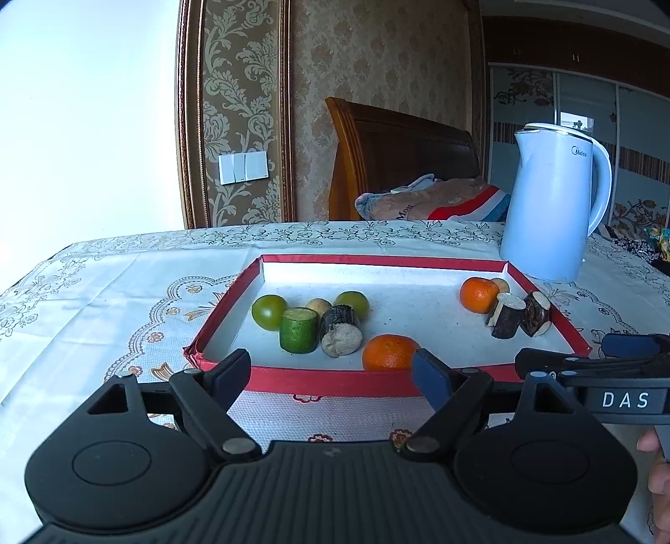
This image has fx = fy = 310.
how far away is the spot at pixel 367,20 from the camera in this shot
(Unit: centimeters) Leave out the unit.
112.8

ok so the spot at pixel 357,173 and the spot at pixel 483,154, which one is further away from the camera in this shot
spot at pixel 483,154

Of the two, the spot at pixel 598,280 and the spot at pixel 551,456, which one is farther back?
spot at pixel 598,280

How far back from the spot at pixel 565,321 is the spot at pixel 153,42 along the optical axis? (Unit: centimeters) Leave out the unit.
32.6

